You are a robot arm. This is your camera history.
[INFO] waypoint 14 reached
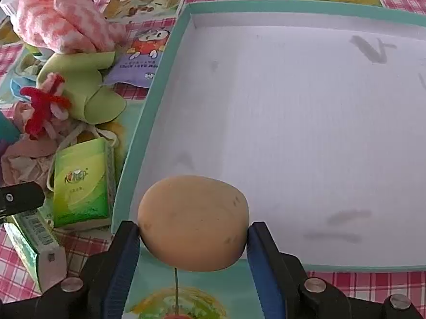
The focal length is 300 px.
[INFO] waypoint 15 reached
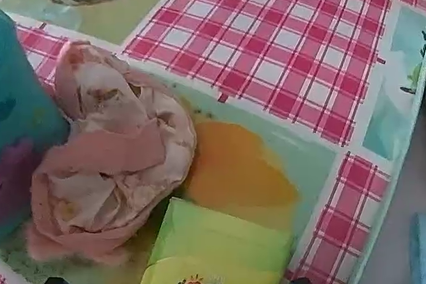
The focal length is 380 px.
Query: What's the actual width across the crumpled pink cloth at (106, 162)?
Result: around 51 mm
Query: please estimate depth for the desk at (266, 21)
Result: around 180 mm
